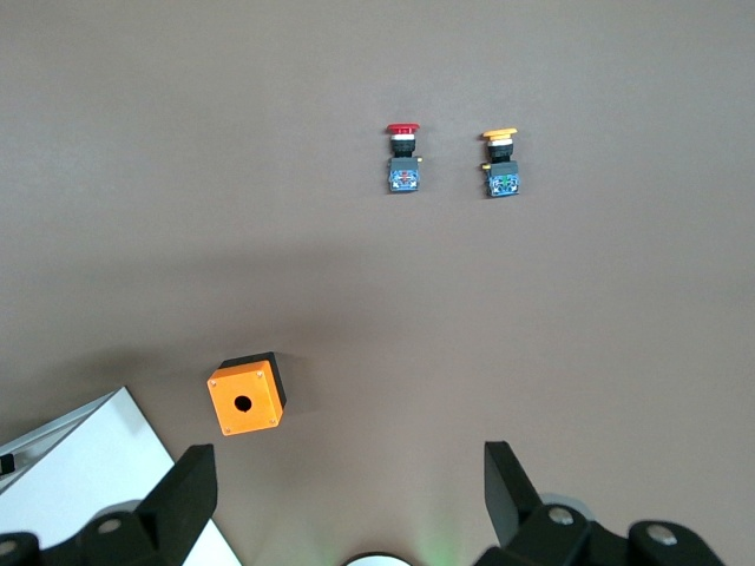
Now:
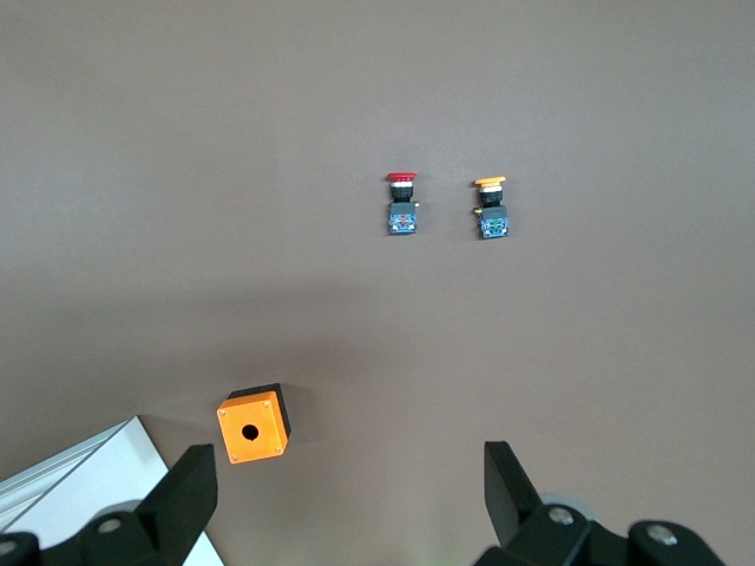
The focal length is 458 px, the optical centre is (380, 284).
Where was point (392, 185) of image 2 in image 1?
[392, 138]
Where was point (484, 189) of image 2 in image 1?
[493, 142]
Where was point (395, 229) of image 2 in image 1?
[396, 186]
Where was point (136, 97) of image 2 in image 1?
[105, 36]
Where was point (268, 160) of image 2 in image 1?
[255, 110]
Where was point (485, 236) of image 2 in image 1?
[493, 194]
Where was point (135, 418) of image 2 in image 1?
[122, 388]
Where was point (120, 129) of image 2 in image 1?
[90, 74]
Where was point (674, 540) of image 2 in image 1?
on the gripper
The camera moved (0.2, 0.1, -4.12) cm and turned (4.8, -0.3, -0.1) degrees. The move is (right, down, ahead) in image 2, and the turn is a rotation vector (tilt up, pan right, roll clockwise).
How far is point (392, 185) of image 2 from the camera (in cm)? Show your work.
Same point in image 1: (392, 138)
Lens distortion: small
Corrected for the turn = (392, 138) rotated by (-4.8, 0.3, 0.1) degrees = (394, 179)
Shift in y = 179 − 185 = -6 px, too small to triangulate
Depth by eye ≈ 57.8 cm
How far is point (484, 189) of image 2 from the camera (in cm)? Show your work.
Same point in image 1: (493, 142)
Lens distortion: small
Corrected for the turn = (493, 142) rotated by (-4.8, 0.3, 0.1) degrees = (493, 183)
Shift in x = 493 − 484 = 9 px, too small to triangulate
Depth by eye ≈ 58.3 cm
